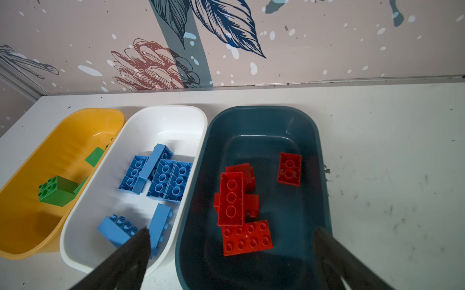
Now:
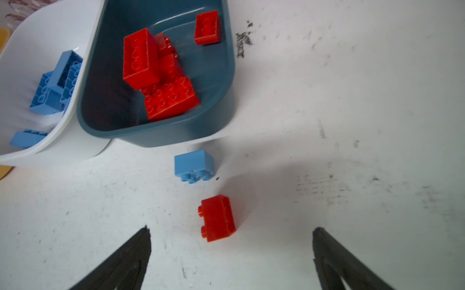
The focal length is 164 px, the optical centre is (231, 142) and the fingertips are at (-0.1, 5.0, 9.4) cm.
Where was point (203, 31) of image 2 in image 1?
[286, 173]
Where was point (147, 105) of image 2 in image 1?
[225, 241]
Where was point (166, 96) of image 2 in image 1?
[245, 237]
